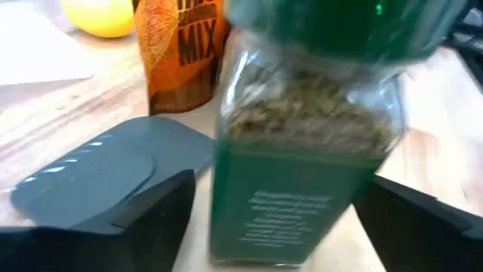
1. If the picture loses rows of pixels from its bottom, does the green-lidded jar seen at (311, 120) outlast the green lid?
no
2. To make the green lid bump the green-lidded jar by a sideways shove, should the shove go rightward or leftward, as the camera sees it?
leftward
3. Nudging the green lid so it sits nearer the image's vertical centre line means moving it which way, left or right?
left
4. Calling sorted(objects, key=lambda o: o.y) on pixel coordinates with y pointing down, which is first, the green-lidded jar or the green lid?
the green lid
